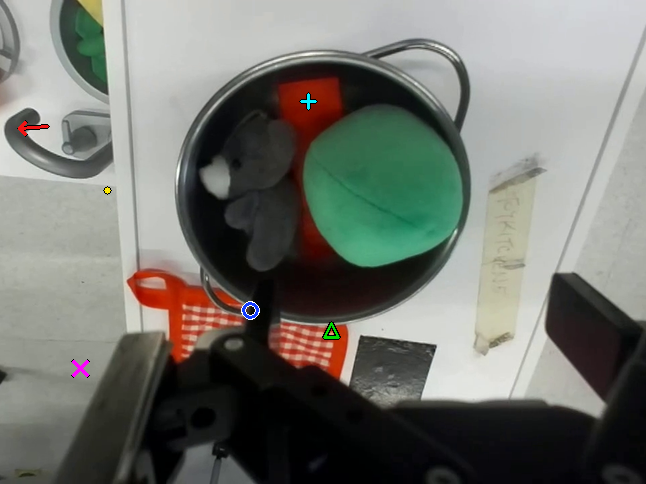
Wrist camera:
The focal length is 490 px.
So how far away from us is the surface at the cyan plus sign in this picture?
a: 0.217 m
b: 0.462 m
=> a
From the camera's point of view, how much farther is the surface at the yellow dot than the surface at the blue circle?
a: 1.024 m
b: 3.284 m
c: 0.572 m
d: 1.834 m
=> a
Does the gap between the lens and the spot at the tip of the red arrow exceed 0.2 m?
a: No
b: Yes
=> b
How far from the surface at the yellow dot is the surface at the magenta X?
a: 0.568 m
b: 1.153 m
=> a
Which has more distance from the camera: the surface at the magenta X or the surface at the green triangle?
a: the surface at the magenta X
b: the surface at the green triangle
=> a
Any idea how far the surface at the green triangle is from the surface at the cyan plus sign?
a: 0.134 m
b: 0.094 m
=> a
